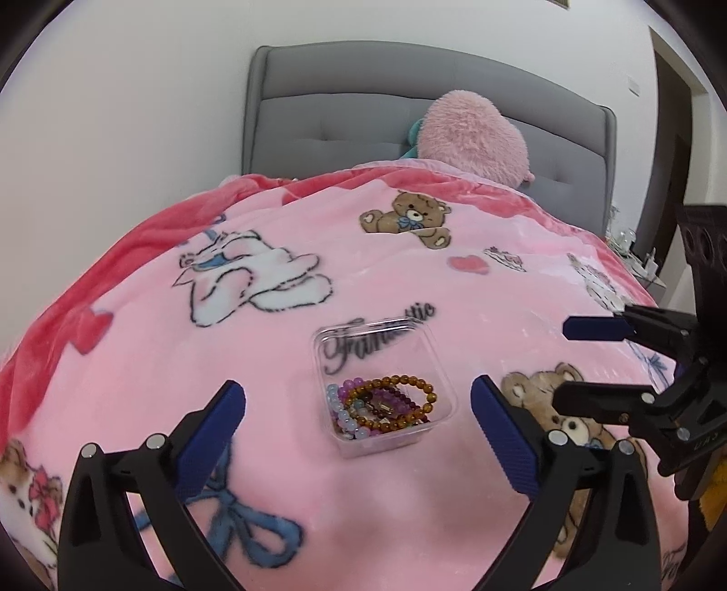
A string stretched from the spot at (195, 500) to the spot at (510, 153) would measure 1.039 m.
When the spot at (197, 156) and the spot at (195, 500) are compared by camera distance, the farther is the spot at (197, 156).
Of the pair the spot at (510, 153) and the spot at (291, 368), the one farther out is the spot at (510, 153).
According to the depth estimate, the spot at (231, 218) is 0.540 m from the camera.
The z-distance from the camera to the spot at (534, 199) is 0.816 m.
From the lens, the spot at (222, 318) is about 0.288 m away.
